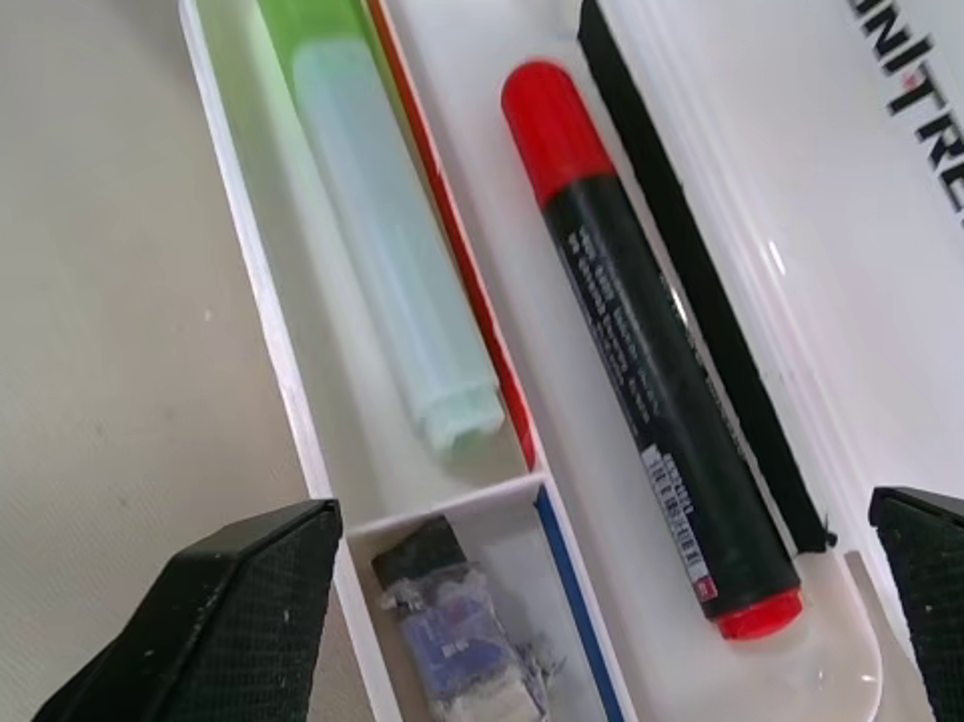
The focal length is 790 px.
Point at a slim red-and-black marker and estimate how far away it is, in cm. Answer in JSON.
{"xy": [742, 570], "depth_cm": 13.4}
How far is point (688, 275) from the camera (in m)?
0.15
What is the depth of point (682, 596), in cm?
14.6
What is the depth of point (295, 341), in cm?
14.7
